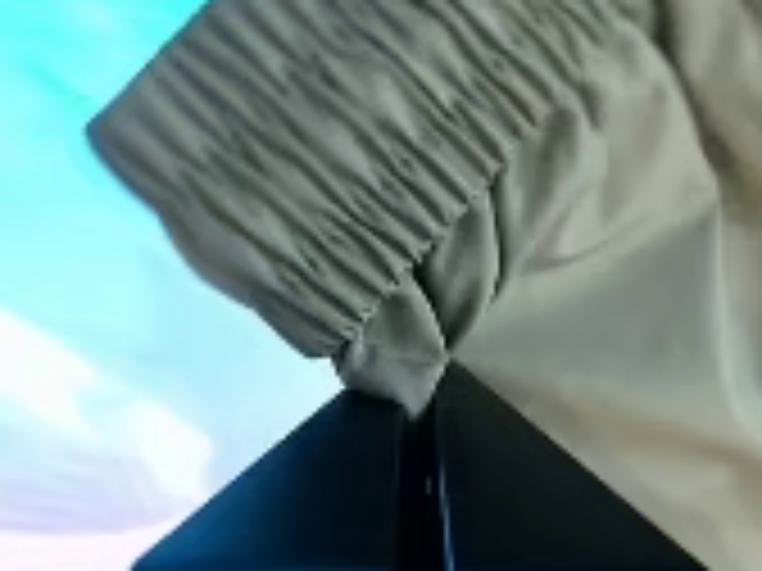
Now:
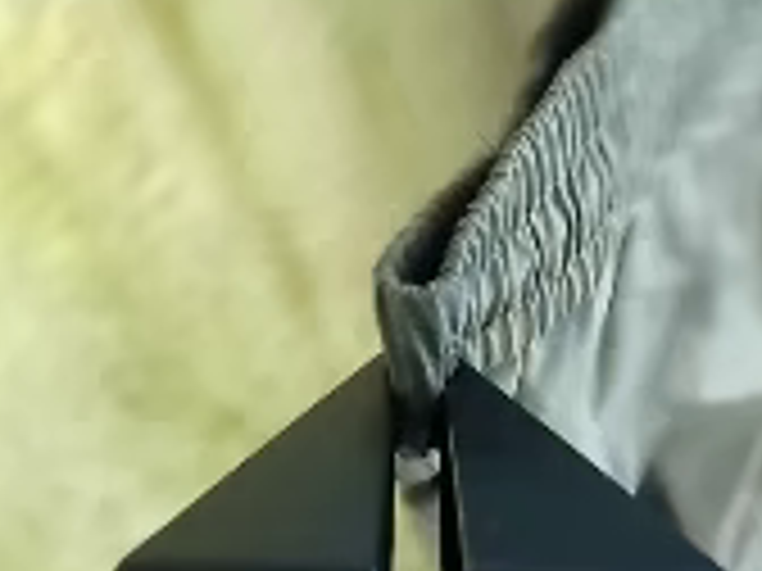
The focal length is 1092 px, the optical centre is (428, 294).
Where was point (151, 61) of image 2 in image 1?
out of view
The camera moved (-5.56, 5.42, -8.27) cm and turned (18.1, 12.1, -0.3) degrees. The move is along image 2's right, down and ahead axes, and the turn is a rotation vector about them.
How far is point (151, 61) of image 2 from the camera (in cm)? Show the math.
In image 1: out of view, so can't triangulate
Estimated depth ≈ 21.8 cm
